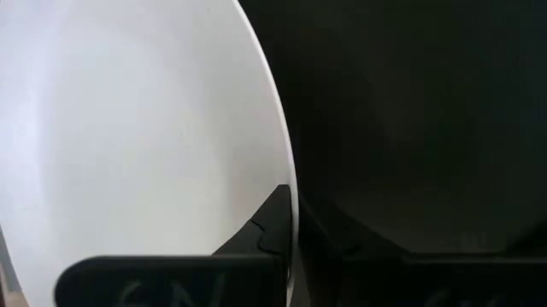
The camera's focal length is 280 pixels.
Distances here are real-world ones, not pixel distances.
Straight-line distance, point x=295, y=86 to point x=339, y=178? 2.7 inches
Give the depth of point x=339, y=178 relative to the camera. 7.1 inches
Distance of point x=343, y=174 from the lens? 7.1 inches
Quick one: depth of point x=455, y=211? 6.3 inches
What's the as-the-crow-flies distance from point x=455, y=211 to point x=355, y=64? 4.2 inches
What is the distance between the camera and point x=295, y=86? 7.5 inches
